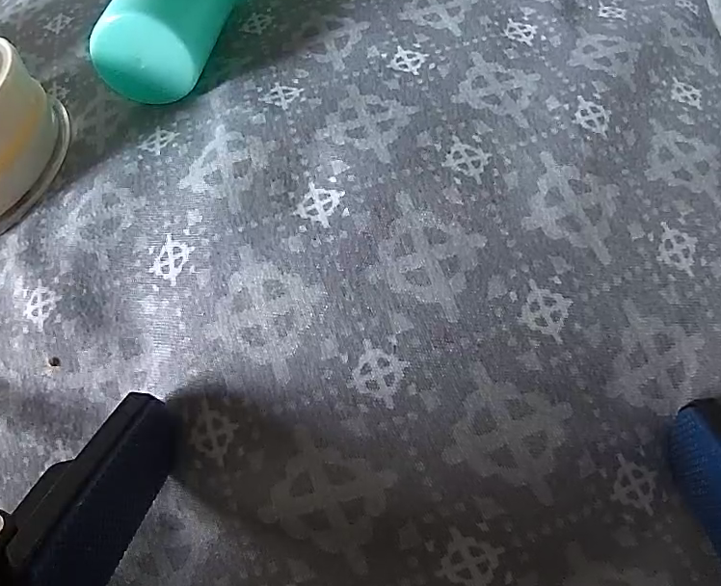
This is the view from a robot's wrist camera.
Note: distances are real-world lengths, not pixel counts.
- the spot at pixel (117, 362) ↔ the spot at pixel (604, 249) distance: 11.5 cm
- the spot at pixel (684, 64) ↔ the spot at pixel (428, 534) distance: 15.5 cm
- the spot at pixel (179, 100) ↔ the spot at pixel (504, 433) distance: 12.4 cm
